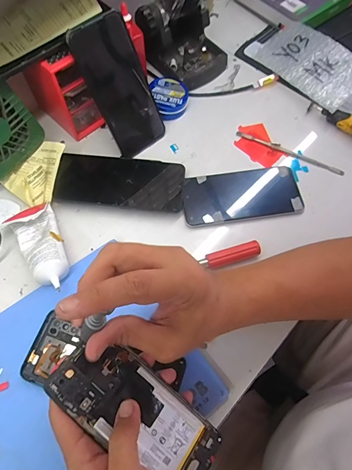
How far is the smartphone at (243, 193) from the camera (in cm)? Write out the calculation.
Edge pixels: (182, 203), (298, 189)
Real span across the line of sight ≈ 15.9 cm
Span in the image = √((298 − 182)² + (203 − 189)²) = 117 px
Focal length ≈ 320 px
Depth = focal length × real span / span in the image = 320 × 15.9 / 117 = 43.5 cm
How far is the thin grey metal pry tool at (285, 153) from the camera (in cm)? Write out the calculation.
Edge pixels: (236, 132), (344, 174)
Real span across the line of sight ≈ 16.9 cm
Span in the image = √((344 − 236)² + (174 − 132)²) = 116 px
Depth = focal length × real span / span in the image = 320 × 16.9 / 116 = 46.6 cm
